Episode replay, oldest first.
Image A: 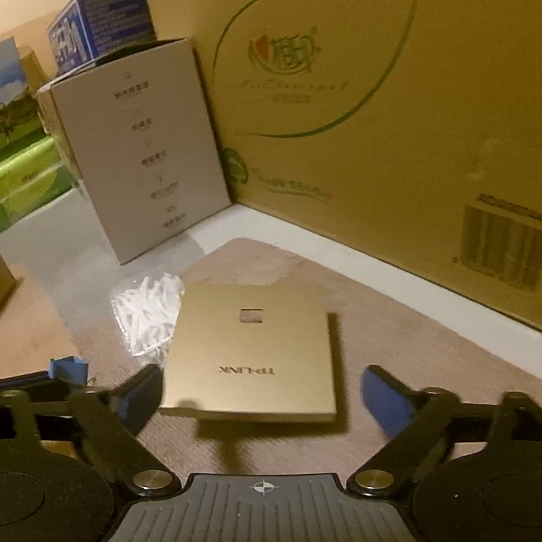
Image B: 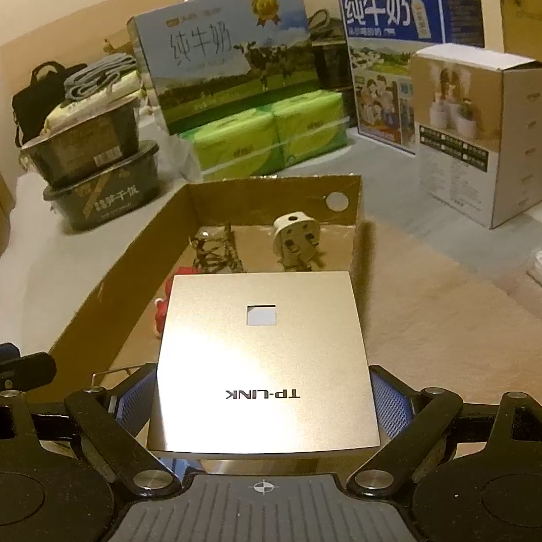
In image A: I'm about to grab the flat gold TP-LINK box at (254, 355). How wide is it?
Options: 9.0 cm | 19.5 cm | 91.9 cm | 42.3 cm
9.0 cm
